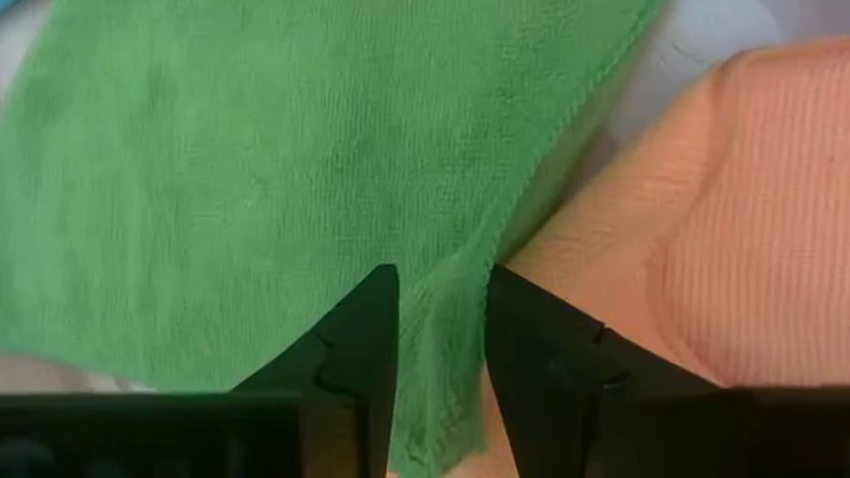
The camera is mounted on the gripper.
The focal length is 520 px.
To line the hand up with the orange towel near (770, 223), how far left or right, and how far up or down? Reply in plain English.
Shift it 73 mm right and 10 mm up.
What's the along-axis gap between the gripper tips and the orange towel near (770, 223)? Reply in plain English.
7 mm in the pointing direction.
